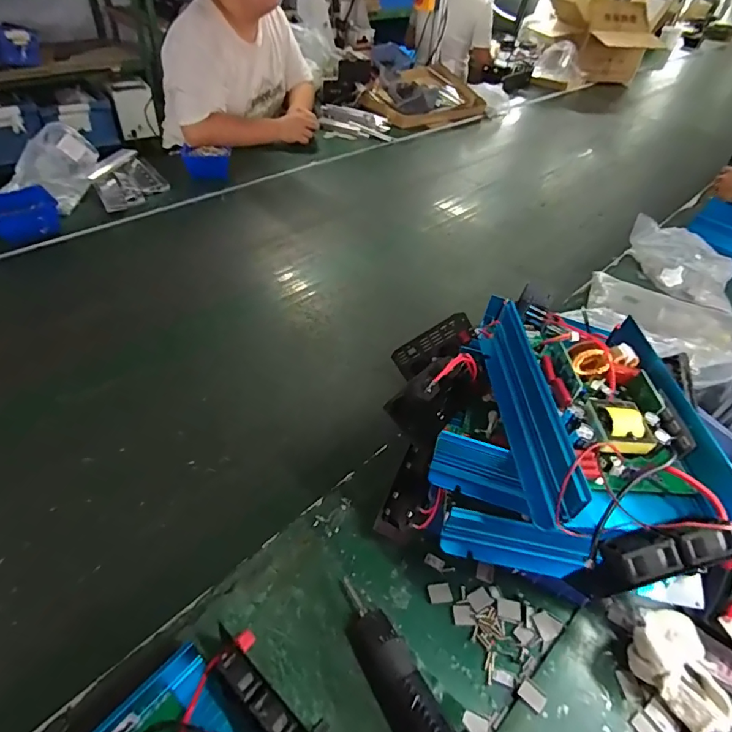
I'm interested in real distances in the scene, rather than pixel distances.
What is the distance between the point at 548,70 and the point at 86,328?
2.242 m

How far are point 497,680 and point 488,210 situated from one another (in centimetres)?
107.9

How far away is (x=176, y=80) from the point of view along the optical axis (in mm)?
1267

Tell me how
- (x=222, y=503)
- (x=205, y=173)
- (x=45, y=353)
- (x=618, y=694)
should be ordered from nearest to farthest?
1. (x=618, y=694)
2. (x=222, y=503)
3. (x=45, y=353)
4. (x=205, y=173)

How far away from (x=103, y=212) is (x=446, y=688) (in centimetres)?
109.3

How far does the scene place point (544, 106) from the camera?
1.998 m

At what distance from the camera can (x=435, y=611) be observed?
1.666ft

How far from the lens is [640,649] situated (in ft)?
1.521

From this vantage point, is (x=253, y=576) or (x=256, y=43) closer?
(x=253, y=576)

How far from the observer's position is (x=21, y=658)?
0.440m

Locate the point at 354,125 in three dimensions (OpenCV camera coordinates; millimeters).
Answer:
(-37, -798, 1518)

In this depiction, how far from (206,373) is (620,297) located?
77.5cm

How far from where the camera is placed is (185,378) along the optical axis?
711 mm

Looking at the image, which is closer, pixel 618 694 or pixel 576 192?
pixel 618 694

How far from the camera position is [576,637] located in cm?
50.0

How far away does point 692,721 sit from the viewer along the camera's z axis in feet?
1.460

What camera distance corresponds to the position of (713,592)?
0.491m

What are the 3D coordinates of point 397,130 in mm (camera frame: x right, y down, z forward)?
(106, -792, 1538)

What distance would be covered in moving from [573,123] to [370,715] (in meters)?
2.416

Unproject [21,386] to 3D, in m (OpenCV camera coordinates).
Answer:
(-0.522, 0.030, 0.700)

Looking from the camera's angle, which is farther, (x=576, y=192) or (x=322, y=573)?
(x=576, y=192)

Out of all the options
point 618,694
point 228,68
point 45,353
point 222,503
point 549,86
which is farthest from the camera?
point 549,86

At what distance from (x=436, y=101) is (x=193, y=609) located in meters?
1.697
